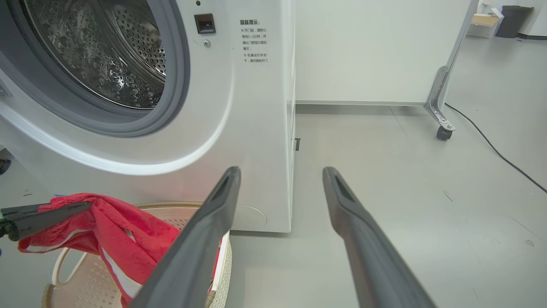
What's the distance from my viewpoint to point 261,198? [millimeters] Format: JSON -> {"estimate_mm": 386}
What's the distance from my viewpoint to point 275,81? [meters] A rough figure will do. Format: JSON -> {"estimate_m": 0.24}
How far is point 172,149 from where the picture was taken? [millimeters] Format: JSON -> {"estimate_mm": 348}
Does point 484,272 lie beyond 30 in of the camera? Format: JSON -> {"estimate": false}
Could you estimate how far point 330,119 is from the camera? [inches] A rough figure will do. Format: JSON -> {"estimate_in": 34}
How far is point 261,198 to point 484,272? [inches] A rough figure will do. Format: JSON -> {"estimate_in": 19}
